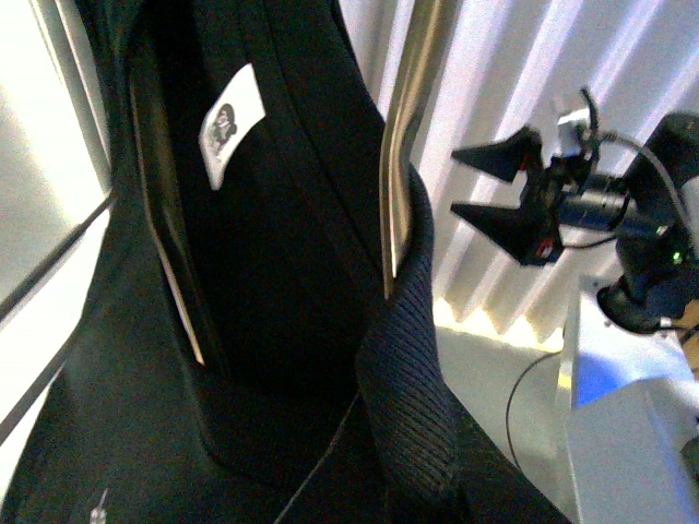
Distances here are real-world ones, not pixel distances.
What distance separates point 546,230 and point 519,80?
86.8cm

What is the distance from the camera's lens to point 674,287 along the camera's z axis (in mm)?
429

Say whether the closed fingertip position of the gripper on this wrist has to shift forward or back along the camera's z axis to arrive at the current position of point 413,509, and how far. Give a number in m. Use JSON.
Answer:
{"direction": "back", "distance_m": 0.039}

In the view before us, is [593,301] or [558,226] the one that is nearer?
[558,226]

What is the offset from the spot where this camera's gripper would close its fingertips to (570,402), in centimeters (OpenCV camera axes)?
(24.4, 13.5, 39.4)

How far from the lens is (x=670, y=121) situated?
1.210ft

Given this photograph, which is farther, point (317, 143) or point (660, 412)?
point (660, 412)

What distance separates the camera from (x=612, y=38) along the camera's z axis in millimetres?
935

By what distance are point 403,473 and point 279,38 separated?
0.105m

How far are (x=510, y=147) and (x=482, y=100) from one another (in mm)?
788

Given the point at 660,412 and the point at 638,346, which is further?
the point at 638,346

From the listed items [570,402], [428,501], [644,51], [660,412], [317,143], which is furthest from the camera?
[644,51]

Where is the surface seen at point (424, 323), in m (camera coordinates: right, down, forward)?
(0.012, 0.009, 0.068)

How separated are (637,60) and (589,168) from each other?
0.798m

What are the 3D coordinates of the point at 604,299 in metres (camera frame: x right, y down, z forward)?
(0.335, 0.041, 0.567)

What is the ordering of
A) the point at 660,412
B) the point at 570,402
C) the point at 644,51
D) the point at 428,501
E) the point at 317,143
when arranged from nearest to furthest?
1. the point at 428,501
2. the point at 317,143
3. the point at 660,412
4. the point at 570,402
5. the point at 644,51

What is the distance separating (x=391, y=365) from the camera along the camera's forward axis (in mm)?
67

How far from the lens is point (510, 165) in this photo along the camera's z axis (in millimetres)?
489

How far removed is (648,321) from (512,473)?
572mm

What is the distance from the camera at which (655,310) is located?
464 mm

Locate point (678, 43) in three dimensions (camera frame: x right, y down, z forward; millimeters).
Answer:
(685, -467, 898)

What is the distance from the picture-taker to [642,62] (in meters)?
0.949

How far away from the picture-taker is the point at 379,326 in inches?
2.64

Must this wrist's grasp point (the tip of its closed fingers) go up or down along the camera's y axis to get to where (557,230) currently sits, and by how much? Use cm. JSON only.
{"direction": "up", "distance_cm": 5.2}

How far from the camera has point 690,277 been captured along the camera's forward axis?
41.1 cm

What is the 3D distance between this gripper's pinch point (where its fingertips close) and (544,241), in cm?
32.8
